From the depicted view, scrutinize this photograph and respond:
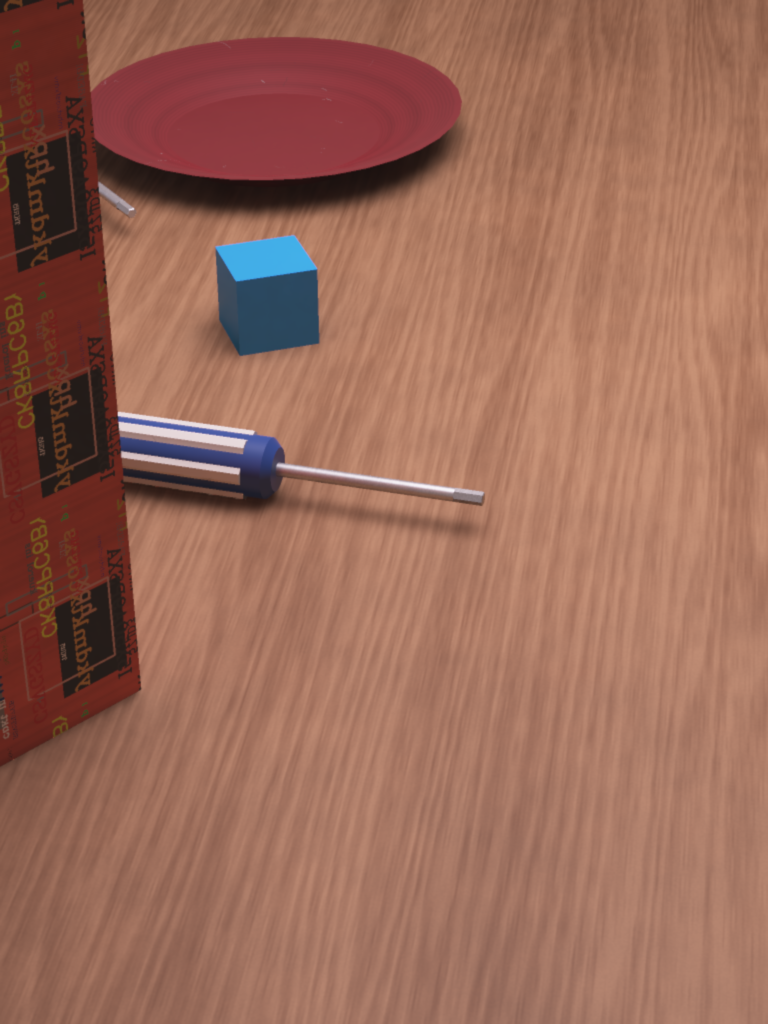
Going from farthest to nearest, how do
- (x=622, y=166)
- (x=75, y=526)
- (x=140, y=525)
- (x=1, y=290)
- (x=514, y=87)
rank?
(x=514, y=87) → (x=622, y=166) → (x=140, y=525) → (x=75, y=526) → (x=1, y=290)

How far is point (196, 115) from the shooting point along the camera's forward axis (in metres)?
1.042

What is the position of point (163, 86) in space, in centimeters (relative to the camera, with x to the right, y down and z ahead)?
(-10.5, -20.3, 105.3)

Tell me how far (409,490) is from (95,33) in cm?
50.2

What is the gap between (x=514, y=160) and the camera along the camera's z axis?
1004 millimetres

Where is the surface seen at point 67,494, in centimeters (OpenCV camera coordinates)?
(-8.8, -0.5, 61.3)

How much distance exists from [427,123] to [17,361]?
460mm

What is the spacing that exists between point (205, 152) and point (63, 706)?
1.387ft

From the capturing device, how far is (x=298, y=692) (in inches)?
26.19

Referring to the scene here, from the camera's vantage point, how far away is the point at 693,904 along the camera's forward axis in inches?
23.02

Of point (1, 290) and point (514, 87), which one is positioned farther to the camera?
point (514, 87)

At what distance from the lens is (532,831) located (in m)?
0.610

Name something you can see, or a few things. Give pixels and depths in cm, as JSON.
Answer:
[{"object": "block", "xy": [267, 295], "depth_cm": 83.7}]

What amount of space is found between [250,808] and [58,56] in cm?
21.3

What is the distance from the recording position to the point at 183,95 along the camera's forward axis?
41.46 inches

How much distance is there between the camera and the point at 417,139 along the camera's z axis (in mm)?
987

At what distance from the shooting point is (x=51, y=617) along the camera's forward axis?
627 millimetres

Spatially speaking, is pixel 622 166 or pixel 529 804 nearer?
pixel 529 804
